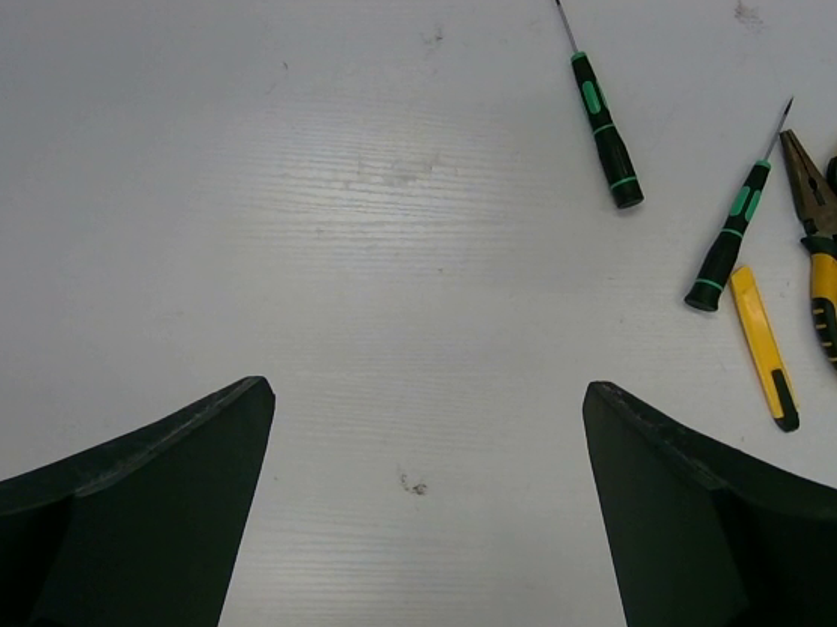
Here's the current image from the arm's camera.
The depth of the pliers @ (834,241) is 348 millimeters.
From the hand's current position, the pliers @ (834,241) is to the right.
The distance separating the screwdriver @ (620,173) from the fingertips is 244 millimeters.
